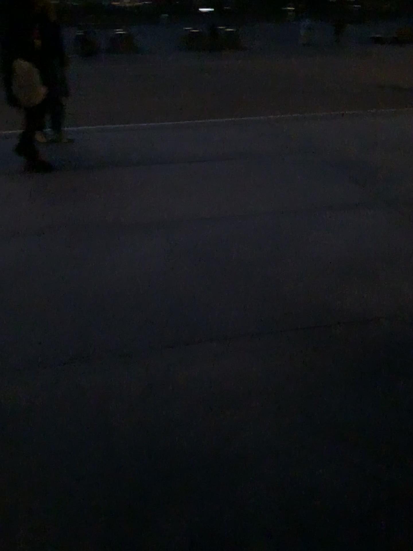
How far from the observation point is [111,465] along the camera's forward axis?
62.2 inches

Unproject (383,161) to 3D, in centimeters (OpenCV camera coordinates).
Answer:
(173, -106, 448)

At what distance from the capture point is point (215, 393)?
6.11 ft

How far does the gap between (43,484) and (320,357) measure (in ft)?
4.02

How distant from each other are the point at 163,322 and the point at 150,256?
2.33ft

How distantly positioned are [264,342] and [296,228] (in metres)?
1.30

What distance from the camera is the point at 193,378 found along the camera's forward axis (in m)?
1.94

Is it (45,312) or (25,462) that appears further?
(45,312)

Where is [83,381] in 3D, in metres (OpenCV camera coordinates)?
(-0.51, 0.47, 1.93)

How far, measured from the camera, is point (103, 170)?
4.39 meters

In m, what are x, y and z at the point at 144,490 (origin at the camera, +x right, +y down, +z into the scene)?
(-0.20, 0.72, 1.49)

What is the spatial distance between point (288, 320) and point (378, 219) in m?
1.49

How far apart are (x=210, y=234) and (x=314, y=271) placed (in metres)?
0.79

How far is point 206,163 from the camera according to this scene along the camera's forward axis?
14.8ft

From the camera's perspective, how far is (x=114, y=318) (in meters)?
2.31

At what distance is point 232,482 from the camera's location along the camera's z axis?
1.52 meters

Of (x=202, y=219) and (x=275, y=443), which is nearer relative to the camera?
(x=275, y=443)

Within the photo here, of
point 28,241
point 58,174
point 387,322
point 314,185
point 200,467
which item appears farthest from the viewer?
point 58,174

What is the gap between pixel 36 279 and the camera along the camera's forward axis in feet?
8.67

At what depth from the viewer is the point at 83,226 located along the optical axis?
3.28m

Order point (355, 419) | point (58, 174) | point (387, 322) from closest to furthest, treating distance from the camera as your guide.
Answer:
1. point (355, 419)
2. point (387, 322)
3. point (58, 174)

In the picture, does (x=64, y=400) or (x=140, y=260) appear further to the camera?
(x=140, y=260)

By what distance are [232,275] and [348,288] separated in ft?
2.15
